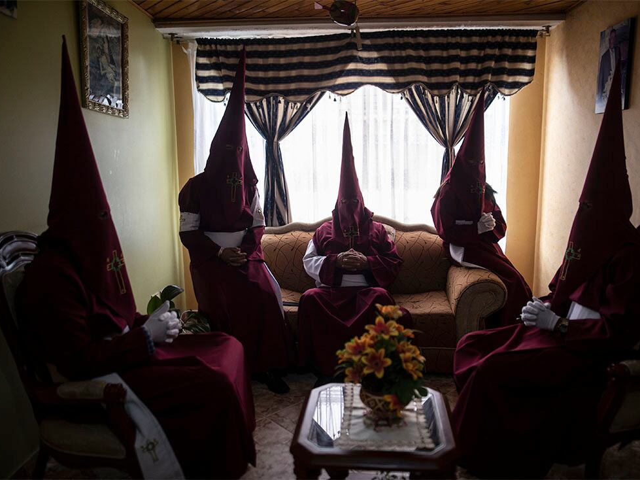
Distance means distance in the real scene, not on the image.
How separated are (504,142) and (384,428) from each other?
120 inches

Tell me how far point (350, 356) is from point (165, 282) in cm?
259

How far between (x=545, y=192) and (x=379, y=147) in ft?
4.61

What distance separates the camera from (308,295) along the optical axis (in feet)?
10.5

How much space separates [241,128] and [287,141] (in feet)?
3.72

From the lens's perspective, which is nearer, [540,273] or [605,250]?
[605,250]

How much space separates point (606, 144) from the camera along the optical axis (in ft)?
7.11

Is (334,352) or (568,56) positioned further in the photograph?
(568,56)

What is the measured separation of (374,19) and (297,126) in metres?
1.03

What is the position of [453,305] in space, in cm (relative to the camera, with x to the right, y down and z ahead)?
(86, 42, 319)

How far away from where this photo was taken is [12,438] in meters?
2.24

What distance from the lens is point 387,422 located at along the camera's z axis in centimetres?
182

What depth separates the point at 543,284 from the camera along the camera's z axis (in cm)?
408

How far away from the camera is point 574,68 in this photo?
11.6 feet

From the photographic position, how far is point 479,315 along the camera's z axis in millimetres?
3114

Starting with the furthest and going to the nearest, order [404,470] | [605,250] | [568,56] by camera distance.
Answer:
1. [568,56]
2. [605,250]
3. [404,470]

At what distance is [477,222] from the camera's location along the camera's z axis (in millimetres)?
3459

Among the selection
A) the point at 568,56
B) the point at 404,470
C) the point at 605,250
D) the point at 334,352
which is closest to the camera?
the point at 404,470

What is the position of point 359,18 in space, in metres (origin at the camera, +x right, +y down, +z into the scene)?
(0.31, -1.69, 3.83)

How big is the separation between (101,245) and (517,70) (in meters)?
3.35

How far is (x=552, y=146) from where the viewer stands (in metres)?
3.91

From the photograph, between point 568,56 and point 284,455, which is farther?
point 568,56

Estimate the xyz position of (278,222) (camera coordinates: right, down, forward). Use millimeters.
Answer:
(-342, -150, 4184)
